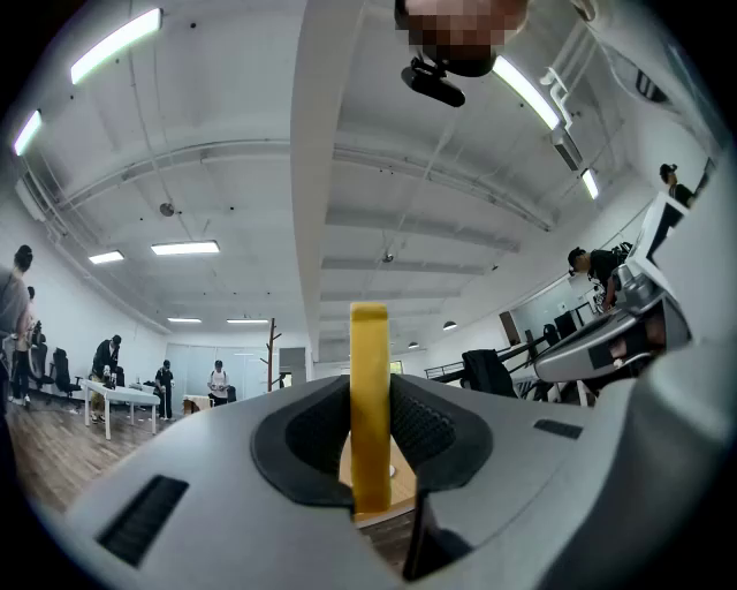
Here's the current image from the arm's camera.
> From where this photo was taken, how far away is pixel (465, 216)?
322.7cm
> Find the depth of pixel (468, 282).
622.0cm
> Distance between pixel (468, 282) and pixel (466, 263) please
157.0cm
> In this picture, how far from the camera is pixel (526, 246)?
428.7cm
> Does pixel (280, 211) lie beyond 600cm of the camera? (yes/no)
no
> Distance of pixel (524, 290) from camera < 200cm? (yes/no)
no
